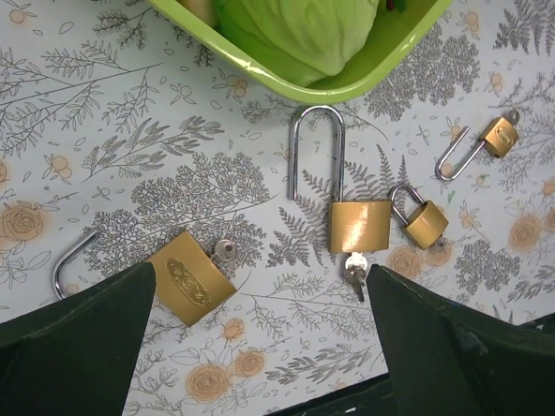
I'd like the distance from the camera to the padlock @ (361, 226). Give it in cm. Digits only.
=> 31.7
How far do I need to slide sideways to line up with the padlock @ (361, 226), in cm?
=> 8.4 right
